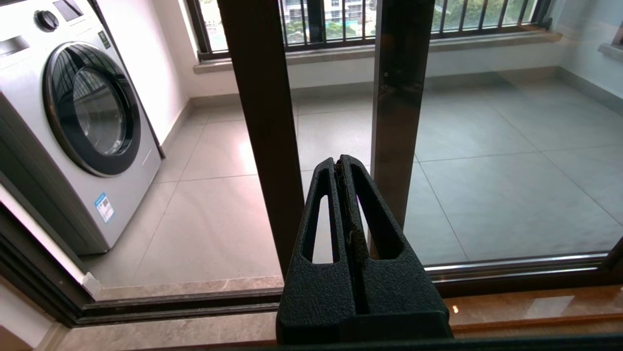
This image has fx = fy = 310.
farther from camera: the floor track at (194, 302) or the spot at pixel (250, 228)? the spot at pixel (250, 228)
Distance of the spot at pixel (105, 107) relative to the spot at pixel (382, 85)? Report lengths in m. 1.110 meters
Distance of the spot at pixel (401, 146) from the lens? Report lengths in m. 0.581 meters
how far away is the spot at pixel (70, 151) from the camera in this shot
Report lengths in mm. 993 millimeters
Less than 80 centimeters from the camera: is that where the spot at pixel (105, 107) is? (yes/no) no
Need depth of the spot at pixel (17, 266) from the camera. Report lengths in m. 0.818 meters
